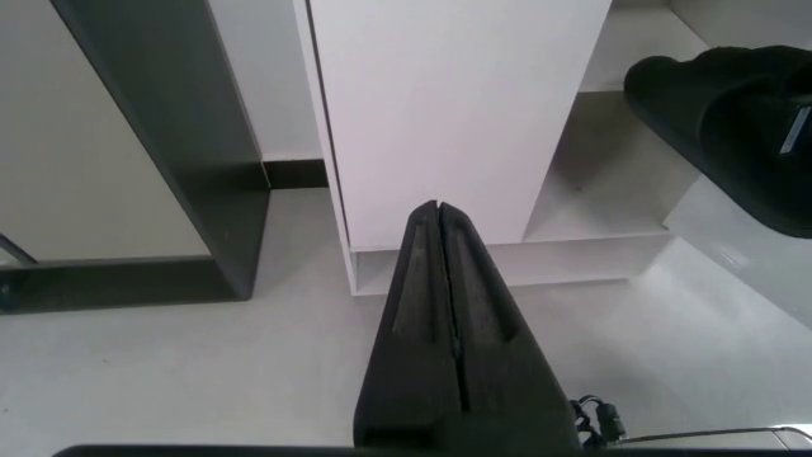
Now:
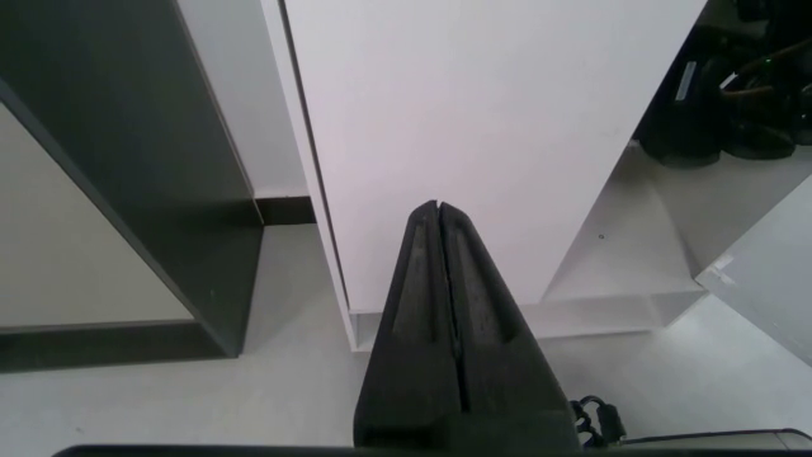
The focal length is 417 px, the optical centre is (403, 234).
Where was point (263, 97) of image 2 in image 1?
[272, 63]
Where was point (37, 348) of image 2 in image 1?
[69, 289]
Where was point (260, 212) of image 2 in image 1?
[267, 175]
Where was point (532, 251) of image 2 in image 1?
[511, 185]
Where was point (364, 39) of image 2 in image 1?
out of view
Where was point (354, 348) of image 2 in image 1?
[354, 292]
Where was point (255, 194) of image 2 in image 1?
[263, 157]
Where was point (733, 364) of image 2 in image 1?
[702, 308]
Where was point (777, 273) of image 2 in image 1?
[728, 208]
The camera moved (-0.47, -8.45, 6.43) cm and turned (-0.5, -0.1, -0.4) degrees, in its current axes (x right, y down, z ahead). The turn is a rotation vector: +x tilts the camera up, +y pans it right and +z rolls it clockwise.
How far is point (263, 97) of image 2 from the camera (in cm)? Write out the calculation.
Match in image 1: (272, 63)
Lens distortion: small
With the camera's turn undone = (272, 63) rotated by (0.5, 0.1, 0.4) degrees = (274, 58)
Parallax in y = 58 - 97 = -39 px
Pixels from centre = 58 - 234 = -176 px
Depth = (focal length * move down - pixels from centre * move ahead) / parallax = (417 * (-8.45) - (-176) * 6.43) / (-39) = (-3523.65 - (-1131.68)) / (-39) = -2391.97 / (-39) = 61.3 cm
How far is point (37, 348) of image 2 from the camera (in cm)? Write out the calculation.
Match in image 1: (69, 289)
Lens distortion: small
With the camera's turn undone = (69, 289) rotated by (0.5, 0.1, 0.4) degrees = (70, 283)
Parallax in y = 283 - 348 = -65 px
Pixels from centre = 283 - 234 = 49 px
Depth = (focal length * move down - pixels from centre * move ahead) / parallax = (417 * (-8.45) - 49 * 6.43) / (-65) = (-3523.65 - 315.07) / (-65) = -3838.72 / (-65) = 59.1 cm
